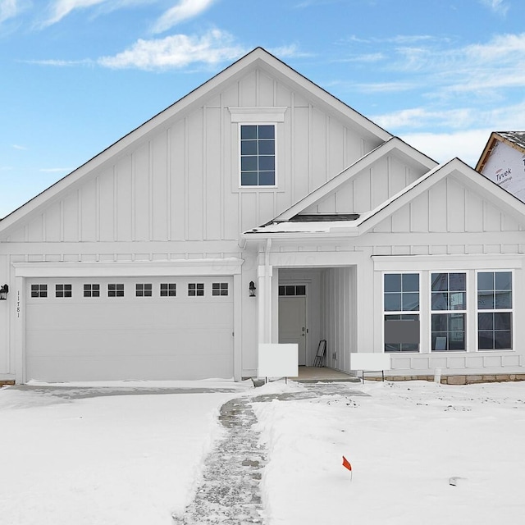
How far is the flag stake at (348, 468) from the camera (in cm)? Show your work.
Endpoints: (343, 455), (351, 480)
Physical size ≈ 23.8 cm
Apparent size = √((351 − 343)² + (480 − 455)²) = 26 px
Focal length ≈ 610 px
Distance = focal length × physical size / apparent size = 610 × 23.8 / 26 = 558.4 cm
